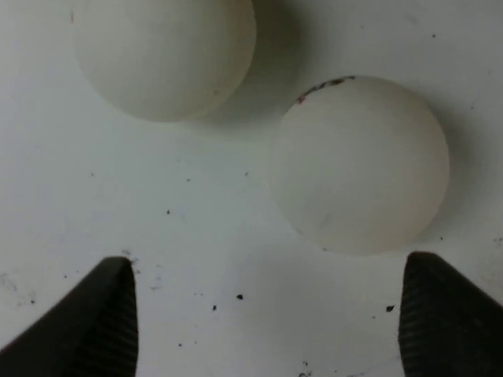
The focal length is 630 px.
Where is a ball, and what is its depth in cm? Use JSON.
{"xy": [166, 28], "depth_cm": 12.7}
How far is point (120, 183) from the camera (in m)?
0.16
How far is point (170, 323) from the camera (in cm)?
16.3
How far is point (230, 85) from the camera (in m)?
0.14
